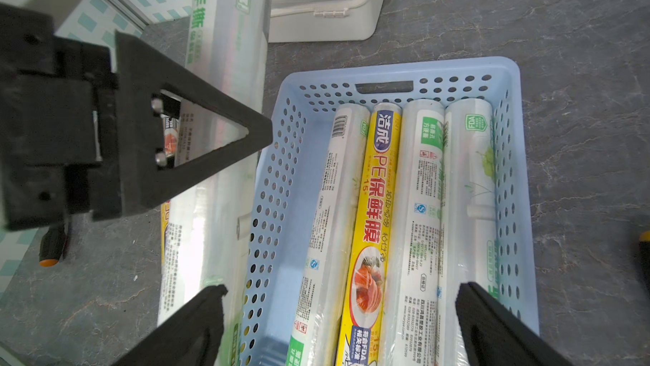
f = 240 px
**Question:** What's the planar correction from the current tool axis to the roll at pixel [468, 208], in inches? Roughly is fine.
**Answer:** right by 5 in / down by 2 in

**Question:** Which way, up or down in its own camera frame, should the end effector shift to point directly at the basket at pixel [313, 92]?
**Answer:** up

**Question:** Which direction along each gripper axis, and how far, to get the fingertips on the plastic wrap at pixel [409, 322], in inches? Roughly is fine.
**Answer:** right by 2 in / down by 5 in / forward by 3 in

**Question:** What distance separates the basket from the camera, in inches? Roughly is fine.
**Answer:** 13 in

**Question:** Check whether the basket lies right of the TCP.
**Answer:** nope

